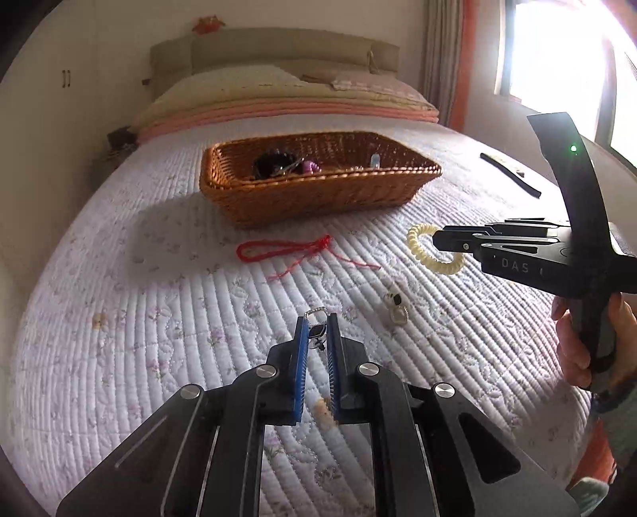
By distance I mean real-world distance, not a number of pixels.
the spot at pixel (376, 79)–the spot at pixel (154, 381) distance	160.6 cm
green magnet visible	no
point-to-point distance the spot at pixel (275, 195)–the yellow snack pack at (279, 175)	no yellow snack pack in this image
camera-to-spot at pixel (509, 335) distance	16.1 cm
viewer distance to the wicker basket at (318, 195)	24.4 cm
